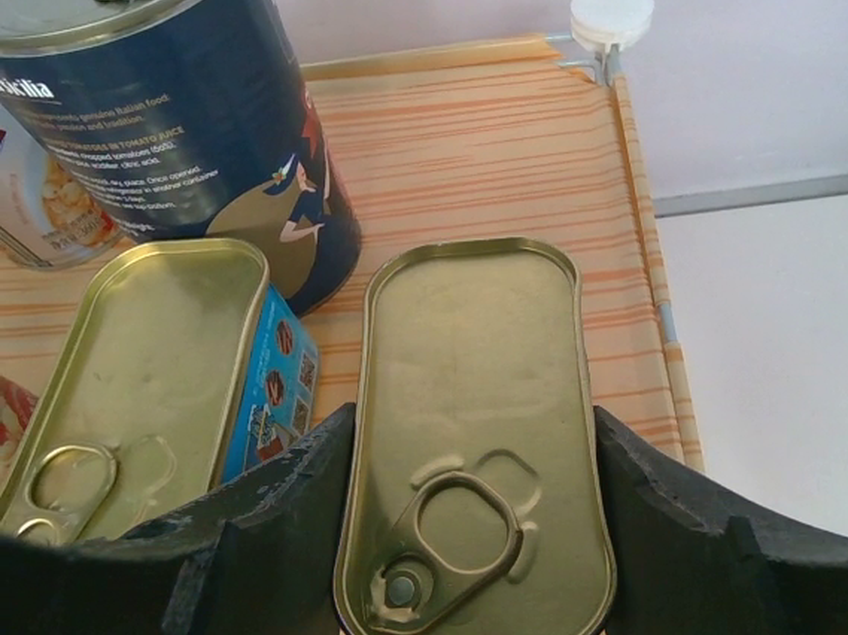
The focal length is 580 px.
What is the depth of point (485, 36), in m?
0.440
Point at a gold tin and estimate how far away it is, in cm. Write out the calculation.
Location: (474, 564)
Edges: (353, 453), (593, 453)
Span in pixels = 593 - 353 = 240 px
True span ≈ 5.0 cm
Distance = focal length × true span / span in pixels = 580 × 5.0 / 240 = 12.1 cm
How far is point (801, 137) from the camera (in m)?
0.552
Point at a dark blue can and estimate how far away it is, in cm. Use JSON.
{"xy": [167, 99], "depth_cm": 14.0}
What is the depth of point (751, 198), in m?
0.594
